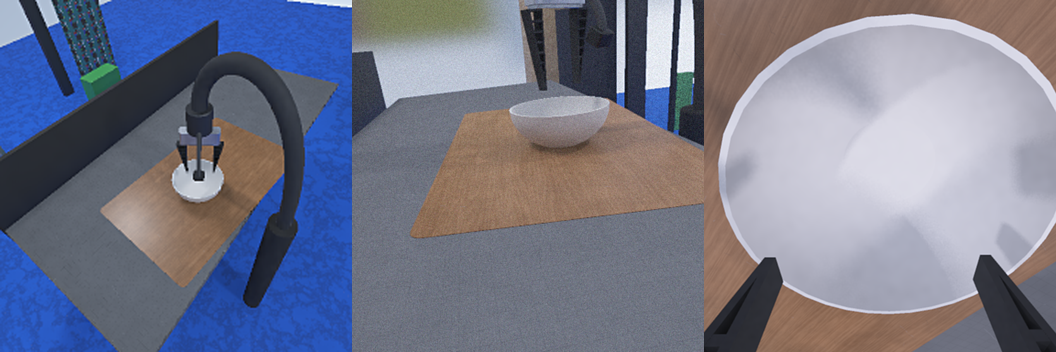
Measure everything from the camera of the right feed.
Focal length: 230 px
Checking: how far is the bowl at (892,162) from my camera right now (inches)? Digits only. 6.9
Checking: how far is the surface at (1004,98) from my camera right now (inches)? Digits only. 4.7
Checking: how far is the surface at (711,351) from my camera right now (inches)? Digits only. 2.5
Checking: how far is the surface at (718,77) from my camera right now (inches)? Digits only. 5.8
